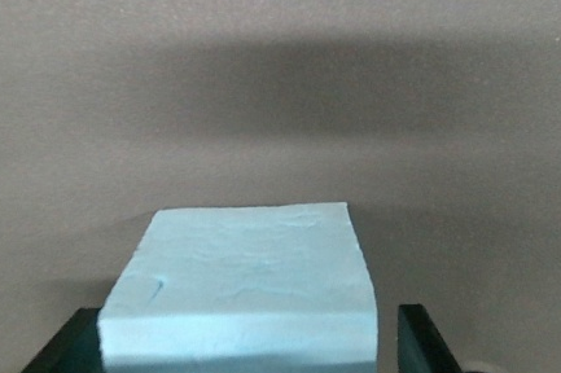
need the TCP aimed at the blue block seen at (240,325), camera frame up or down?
up
